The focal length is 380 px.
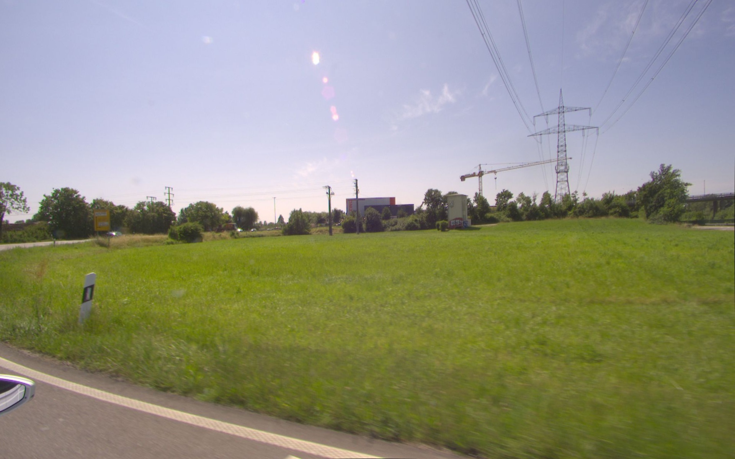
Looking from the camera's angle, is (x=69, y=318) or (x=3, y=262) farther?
(x=3, y=262)

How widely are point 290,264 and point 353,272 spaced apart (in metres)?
5.84

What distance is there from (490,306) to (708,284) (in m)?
8.28

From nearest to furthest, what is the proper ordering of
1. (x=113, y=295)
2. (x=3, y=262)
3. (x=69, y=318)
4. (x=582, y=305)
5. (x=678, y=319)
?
(x=69, y=318)
(x=678, y=319)
(x=582, y=305)
(x=113, y=295)
(x=3, y=262)

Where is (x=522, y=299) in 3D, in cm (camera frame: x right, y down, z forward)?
(418, 164, 1018)

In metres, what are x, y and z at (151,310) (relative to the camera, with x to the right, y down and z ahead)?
(-5.22, 1.72, 9.04)

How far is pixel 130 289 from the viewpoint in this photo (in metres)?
12.9

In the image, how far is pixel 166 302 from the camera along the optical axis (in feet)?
34.5

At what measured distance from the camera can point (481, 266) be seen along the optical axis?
1835 centimetres

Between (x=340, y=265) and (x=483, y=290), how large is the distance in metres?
10.4

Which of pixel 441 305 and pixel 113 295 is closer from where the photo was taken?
pixel 441 305

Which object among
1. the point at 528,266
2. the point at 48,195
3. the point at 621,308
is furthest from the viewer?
the point at 48,195

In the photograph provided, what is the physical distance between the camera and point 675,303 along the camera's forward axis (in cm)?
922

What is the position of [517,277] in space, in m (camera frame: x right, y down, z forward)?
(5.78, 1.50, 14.49)

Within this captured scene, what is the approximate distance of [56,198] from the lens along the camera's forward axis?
215ft

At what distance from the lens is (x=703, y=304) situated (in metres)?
9.11

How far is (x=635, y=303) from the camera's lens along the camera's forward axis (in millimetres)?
9405

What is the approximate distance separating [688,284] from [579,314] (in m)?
6.21

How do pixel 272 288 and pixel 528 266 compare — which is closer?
pixel 272 288

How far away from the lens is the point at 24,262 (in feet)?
67.1

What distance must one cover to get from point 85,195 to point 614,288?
268 ft

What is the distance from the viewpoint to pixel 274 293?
447 inches

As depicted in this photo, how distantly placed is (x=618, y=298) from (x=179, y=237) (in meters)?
82.5
